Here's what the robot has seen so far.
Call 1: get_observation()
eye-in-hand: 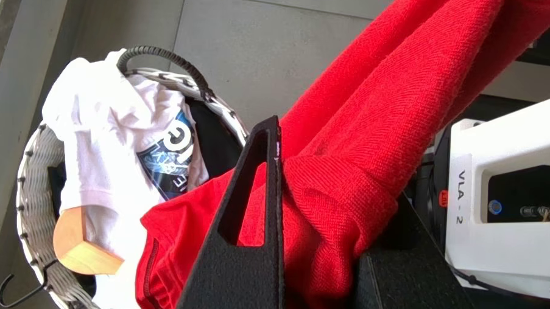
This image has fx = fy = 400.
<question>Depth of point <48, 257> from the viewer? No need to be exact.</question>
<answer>578 mm</answer>
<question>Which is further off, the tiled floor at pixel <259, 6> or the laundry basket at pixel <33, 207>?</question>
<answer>the tiled floor</answer>
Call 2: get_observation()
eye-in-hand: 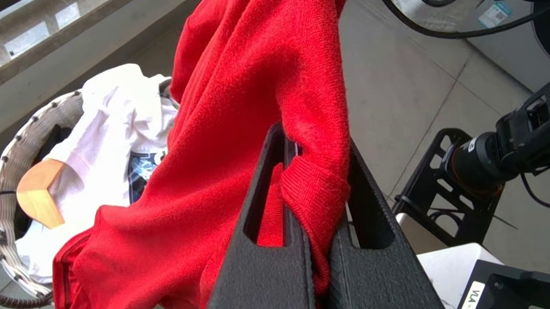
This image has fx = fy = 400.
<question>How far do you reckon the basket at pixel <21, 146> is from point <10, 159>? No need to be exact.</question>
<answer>27 mm</answer>
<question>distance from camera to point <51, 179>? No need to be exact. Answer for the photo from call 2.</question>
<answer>635 mm</answer>
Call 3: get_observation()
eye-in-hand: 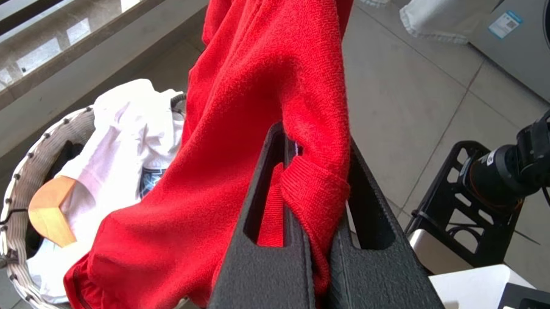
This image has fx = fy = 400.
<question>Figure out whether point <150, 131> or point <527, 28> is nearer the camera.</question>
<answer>point <150, 131></answer>
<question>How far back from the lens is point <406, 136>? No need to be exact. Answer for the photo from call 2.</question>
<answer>1321 mm</answer>
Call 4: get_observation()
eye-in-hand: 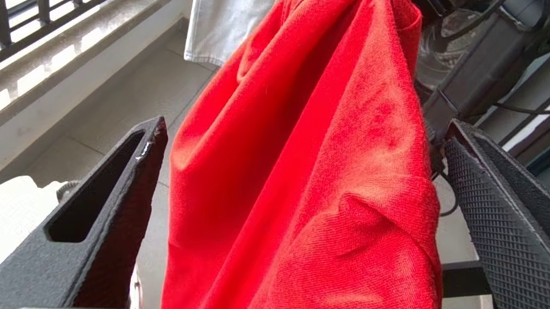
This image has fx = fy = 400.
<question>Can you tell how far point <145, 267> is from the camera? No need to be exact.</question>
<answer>1036 mm</answer>
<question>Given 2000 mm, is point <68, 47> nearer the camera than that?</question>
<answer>yes</answer>
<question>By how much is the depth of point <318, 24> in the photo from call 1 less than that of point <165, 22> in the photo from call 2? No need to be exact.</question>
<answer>165 mm</answer>
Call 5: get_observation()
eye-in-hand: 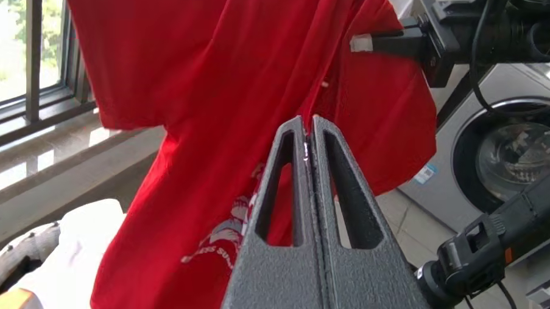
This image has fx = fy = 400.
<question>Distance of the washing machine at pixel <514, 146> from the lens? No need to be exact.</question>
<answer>1681 mm</answer>
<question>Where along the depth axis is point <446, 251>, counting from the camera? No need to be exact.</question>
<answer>688 mm</answer>
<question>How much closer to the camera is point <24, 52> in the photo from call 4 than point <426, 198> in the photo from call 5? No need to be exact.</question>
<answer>750 mm</answer>
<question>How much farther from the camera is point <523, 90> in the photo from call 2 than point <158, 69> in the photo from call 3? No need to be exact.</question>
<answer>435 mm</answer>
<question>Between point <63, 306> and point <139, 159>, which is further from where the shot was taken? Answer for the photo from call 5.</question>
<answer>point <139, 159></answer>
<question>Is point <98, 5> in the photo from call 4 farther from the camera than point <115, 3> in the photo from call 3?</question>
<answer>yes</answer>
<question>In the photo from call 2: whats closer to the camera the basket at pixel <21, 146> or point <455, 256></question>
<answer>point <455, 256></answer>
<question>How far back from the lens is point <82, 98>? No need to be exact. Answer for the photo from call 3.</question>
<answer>1005 mm</answer>
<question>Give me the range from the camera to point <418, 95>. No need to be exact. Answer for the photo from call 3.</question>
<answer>1386 mm</answer>
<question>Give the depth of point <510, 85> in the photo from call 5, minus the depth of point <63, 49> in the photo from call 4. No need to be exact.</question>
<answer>314 mm</answer>
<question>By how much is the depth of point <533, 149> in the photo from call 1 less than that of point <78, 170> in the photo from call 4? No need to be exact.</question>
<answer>790 mm</answer>
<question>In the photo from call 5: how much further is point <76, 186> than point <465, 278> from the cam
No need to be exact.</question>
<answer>401 mm</answer>
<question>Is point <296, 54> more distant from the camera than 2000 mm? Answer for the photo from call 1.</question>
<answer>no</answer>
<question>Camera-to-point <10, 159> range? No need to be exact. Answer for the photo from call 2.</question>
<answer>638 mm</answer>
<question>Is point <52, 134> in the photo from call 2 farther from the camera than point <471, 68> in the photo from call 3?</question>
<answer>no</answer>
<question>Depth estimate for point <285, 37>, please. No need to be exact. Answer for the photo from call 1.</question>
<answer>1007 mm</answer>
